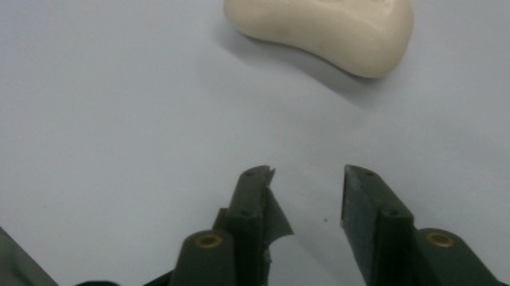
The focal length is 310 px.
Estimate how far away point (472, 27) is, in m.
0.177
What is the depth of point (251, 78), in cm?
16.7
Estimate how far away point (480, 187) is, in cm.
14.9
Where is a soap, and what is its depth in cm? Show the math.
Position in the image: (326, 29)
Edges: (257, 38), (410, 38)
Size in pixels = 410 - 257 = 153 px
Physical size ≈ 7.8 cm
Distance from the camera = focal length × physical size / size in pixels = 310 × 7.8 / 153 = 15.8 cm
